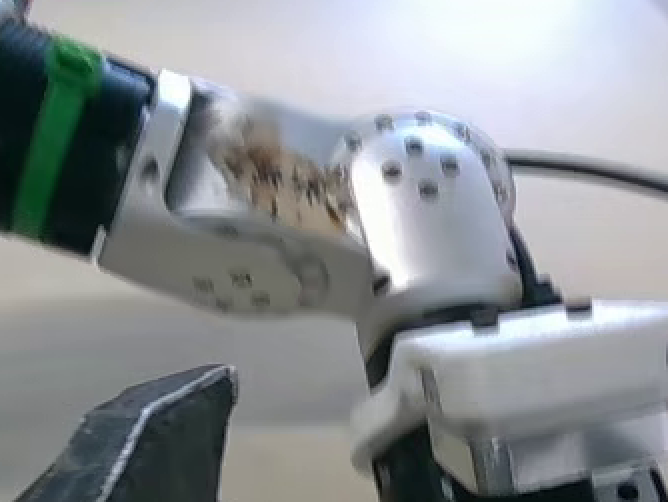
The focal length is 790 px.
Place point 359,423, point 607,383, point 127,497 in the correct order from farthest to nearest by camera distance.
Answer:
point 359,423 > point 607,383 > point 127,497

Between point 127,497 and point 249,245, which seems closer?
point 127,497

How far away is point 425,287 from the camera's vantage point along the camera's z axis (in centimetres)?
20.5

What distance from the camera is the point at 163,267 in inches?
9.03

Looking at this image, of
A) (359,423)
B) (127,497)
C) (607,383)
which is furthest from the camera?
(359,423)

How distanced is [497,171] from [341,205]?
0.05 meters

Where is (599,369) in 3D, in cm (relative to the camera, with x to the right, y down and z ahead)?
(4.5, 2.0, 13.0)

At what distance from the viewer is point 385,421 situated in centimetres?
18.1

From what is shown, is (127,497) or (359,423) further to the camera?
(359,423)

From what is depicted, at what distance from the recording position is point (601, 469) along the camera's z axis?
13.2cm

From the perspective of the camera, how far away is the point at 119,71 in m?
0.22

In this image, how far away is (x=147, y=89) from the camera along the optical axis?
8.71 inches

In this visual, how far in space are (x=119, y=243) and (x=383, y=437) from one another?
91 millimetres

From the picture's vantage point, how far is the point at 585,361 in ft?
0.43

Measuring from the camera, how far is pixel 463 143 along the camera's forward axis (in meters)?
0.23

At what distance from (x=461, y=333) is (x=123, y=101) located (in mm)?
115

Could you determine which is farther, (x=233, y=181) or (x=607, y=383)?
(x=233, y=181)

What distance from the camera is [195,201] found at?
0.716 ft

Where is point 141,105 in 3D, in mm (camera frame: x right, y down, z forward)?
(-50, -38, 218)

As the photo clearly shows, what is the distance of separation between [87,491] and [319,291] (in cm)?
16.5

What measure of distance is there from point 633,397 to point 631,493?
0.06 m

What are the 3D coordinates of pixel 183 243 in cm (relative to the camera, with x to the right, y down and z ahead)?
(-4.0, -0.2, 22.2)

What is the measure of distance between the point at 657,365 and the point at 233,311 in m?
0.14
